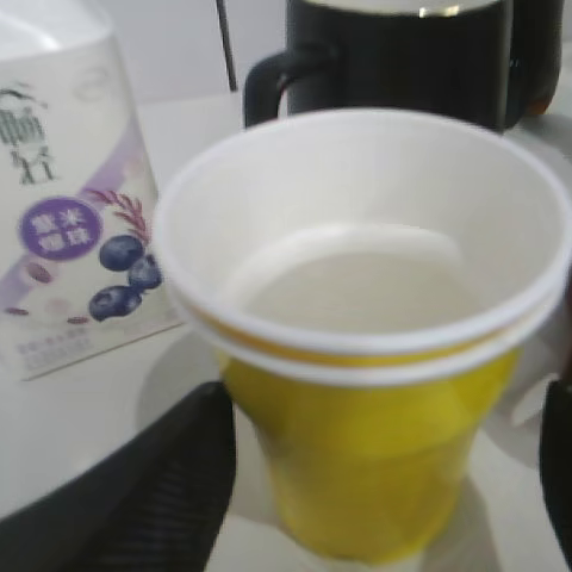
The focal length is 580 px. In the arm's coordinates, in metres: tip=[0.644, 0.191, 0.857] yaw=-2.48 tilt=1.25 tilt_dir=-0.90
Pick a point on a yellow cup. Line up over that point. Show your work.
Yellow cup: pixel (367, 417)
Spot straight below the gripper: (385, 524)
Offset right in the picture ≈ -0.003 m
Offset up in the picture ≈ -0.017 m, after correcting for the viewing angle (in raw pixels, the point is above the landing spot)
Picture right, in the arm's axes = (cos(yaw), sin(yaw)) = (cos(-2.48), sin(-2.48)) = (-0.789, -0.614)
Picture up, in the arm's axes = (-sin(yaw), cos(yaw)) = (0.614, -0.789)
Move = offset right · picture right + offset up · picture up = -0.003 · (-0.789, -0.614) + (-0.017) · (0.614, -0.789) = (-0.008, 0.015) m
Target = tip + move = (0.644, 0.191) + (-0.008, 0.015) = (0.636, 0.206) m
Length of the move = √((-0.008)² + 0.015²) = 0.017 m
Lined up to begin with (within 0.02 m)? 0.017 < 0.02, so yes
